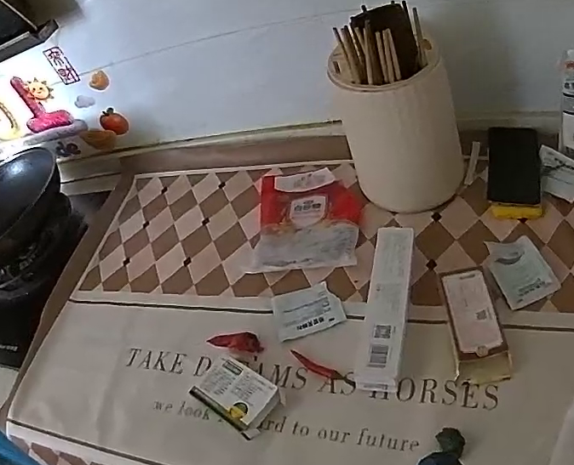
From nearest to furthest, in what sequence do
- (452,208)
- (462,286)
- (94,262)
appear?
(462,286) → (452,208) → (94,262)

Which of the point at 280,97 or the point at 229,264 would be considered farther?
the point at 280,97

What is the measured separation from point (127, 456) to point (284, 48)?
58.8 cm

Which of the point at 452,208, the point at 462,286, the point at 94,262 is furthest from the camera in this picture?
the point at 94,262

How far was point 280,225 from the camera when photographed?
726 millimetres

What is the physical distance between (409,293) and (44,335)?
1.718 ft

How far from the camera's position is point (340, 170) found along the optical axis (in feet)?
2.524

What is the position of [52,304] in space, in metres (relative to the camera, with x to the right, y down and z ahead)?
(-0.362, 0.108, 0.766)

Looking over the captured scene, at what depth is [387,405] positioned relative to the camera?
0.510m

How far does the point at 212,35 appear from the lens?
760mm

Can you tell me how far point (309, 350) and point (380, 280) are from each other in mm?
118

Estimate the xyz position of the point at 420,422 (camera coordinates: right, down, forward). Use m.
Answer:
(0.135, 0.180, 0.488)

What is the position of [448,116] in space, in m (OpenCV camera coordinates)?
(0.198, -0.142, 0.619)

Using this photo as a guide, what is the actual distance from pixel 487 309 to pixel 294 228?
0.927ft

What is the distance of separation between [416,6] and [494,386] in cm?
47.3

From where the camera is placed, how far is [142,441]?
55.7cm

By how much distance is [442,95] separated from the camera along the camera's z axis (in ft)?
1.956

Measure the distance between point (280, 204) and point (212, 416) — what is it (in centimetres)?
32.0

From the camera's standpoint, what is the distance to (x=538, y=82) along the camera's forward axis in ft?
2.182

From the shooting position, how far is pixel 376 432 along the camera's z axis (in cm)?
49.3

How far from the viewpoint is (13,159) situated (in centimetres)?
94.4

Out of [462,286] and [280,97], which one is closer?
[462,286]

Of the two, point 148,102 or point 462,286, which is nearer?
point 462,286
